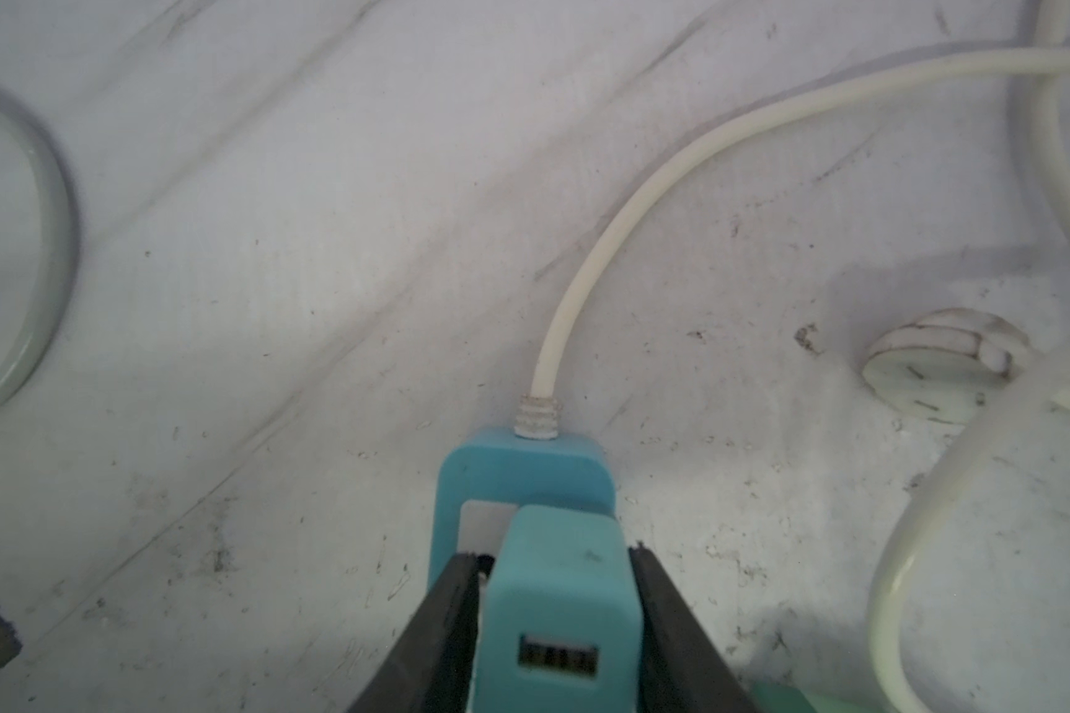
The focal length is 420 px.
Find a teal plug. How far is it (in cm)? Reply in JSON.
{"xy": [560, 636], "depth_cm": 6.6}
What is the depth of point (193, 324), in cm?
15.3
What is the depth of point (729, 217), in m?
0.148
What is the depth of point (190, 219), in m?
0.157
